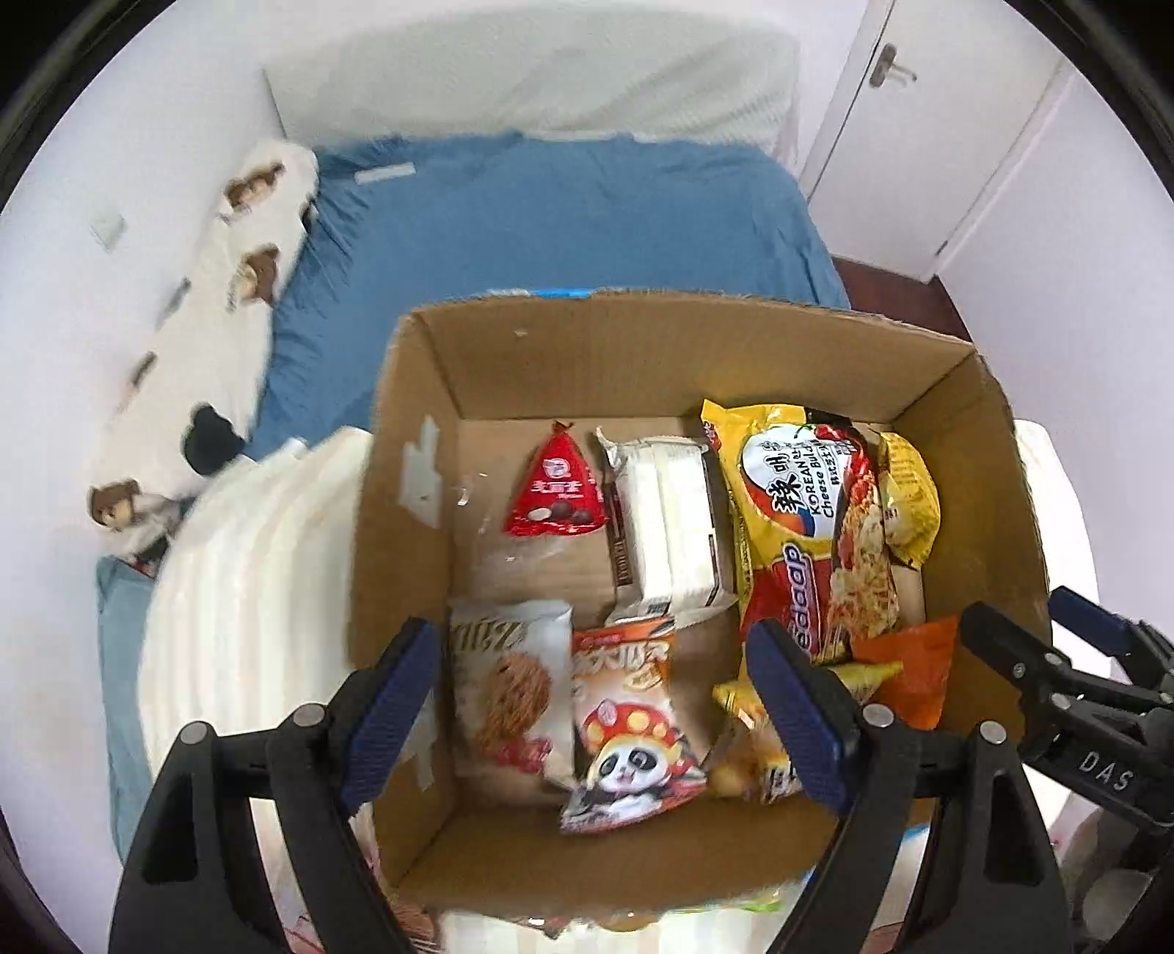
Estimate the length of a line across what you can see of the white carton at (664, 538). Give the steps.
Real size ≈ 10.0 cm
Endpoints: (657, 436), (671, 617)
Size in pixels = sqrt((671 - 657)^2 + (617 - 436)^2) = 182 px
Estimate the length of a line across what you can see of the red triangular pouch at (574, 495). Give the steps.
Real size ≈ 4.5 cm
Endpoints: (527, 474), (603, 509)
Size in pixels = sqrt((603 - 527)^2 + (509 - 474)^2) = 84 px
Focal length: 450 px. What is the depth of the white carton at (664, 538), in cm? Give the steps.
Depth = focal length * real size / size in pixels = 450 * 10.0 / 182 = 24.7 cm
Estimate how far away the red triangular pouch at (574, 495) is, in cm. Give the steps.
Depth = focal length * real size / size in pixels = 450 * 4.5 / 84 = 24.1 cm
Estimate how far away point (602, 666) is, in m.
0.211
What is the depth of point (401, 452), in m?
0.176
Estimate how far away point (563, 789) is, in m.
0.197
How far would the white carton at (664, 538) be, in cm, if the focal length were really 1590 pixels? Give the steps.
Depth = focal length * real size / size in pixels = 1590 * 10.0 / 182 = 87.4 cm
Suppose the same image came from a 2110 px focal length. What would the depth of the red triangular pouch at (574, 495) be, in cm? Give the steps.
Depth = focal length * real size / size in pixels = 2110 * 4.5 / 84 = 113.0 cm
